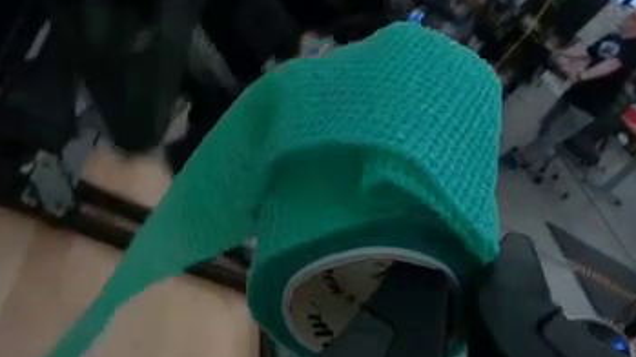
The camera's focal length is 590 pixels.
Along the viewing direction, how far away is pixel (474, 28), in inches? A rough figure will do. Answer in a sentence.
Pixel (474, 28) sits 177 in from the camera.
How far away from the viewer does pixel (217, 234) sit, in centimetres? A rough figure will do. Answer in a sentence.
Seen from the camera, pixel (217, 234) lies at a depth of 12 cm.
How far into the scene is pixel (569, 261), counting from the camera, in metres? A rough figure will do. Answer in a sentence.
From the viewpoint of this photo, pixel (569, 261) is 3.77 m away.
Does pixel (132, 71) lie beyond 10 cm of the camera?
Yep.
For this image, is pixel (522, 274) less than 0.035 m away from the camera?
Nope.
